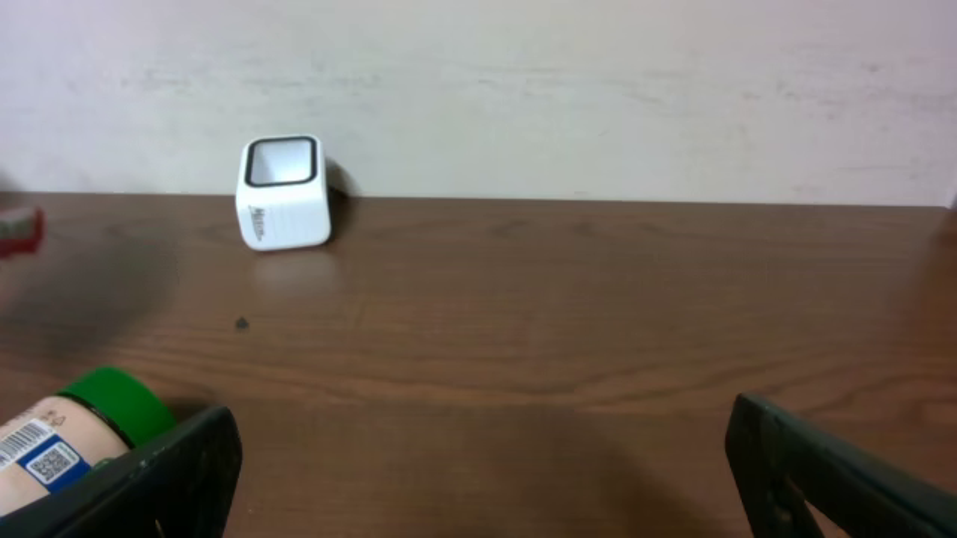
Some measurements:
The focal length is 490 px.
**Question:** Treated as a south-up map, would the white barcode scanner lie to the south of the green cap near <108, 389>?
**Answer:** yes

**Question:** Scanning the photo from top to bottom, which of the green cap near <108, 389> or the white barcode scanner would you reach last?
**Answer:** the green cap

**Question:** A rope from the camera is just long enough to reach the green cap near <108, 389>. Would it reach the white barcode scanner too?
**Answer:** no

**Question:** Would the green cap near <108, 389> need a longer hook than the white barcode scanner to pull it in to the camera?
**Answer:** no

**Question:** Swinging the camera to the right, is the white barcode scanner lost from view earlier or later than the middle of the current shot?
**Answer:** earlier

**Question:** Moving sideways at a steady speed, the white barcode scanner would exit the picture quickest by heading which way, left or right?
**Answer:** left

